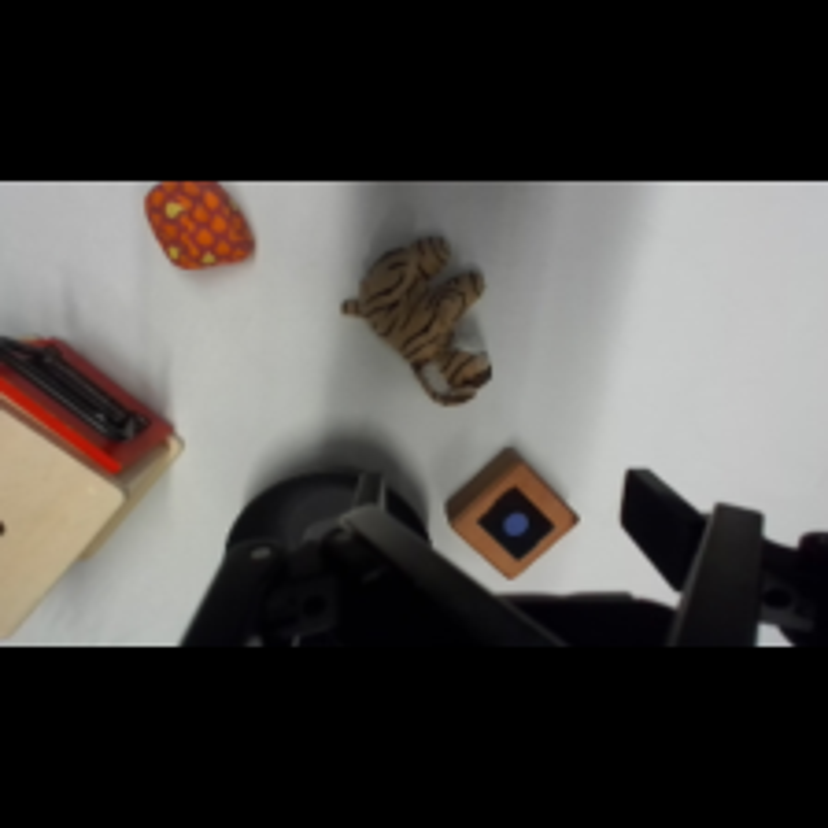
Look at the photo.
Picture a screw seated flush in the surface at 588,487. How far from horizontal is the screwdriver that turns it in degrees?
Approximately 90 deg.

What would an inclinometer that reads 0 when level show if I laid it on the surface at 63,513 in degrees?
Approximately 0 deg.

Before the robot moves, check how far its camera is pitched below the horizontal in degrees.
Approximately 76 deg.

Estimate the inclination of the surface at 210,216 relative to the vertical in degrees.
Approximately 64 deg.

